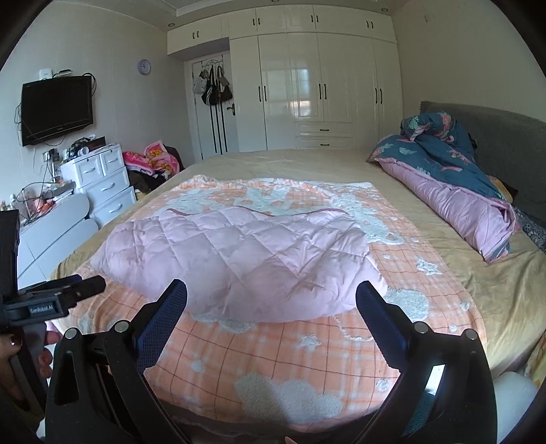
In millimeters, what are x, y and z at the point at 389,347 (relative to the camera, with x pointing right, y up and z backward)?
(49, -51, -66)

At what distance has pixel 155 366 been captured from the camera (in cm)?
24.5

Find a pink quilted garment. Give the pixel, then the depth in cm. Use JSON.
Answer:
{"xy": [239, 260], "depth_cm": 32.7}

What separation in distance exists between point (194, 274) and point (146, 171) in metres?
1.828

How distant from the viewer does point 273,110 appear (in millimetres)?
2482

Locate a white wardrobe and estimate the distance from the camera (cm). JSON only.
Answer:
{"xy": [307, 92], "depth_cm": 231.0}

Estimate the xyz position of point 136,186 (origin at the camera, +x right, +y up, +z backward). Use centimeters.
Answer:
(-121.1, 33.9, -158.1)

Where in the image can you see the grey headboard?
[505, 140]

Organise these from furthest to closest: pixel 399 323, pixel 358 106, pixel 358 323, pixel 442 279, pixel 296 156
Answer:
pixel 358 106, pixel 296 156, pixel 442 279, pixel 358 323, pixel 399 323

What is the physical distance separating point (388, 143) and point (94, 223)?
2.095m

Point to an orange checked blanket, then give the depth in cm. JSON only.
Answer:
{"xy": [259, 362], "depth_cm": 26.0}

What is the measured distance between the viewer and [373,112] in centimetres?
229.6

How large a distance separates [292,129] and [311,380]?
9.165 ft

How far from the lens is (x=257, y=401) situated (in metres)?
0.212

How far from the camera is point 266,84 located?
231.3 centimetres

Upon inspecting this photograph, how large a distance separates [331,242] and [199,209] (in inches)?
21.84

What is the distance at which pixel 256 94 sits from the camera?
2.391 m

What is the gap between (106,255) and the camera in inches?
12.99

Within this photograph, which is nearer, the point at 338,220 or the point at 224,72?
the point at 338,220

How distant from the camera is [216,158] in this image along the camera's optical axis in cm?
170.5

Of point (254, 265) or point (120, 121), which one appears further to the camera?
point (120, 121)
